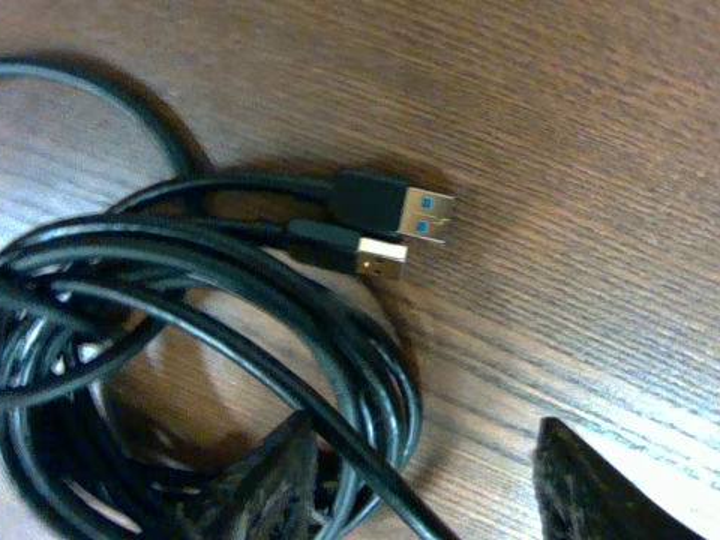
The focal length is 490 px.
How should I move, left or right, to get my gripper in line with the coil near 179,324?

left

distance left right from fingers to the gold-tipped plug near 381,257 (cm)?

1.3 to the left

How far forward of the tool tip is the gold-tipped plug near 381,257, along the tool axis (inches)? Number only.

1.8

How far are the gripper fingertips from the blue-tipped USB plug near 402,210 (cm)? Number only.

5.9

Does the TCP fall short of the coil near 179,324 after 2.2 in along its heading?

No

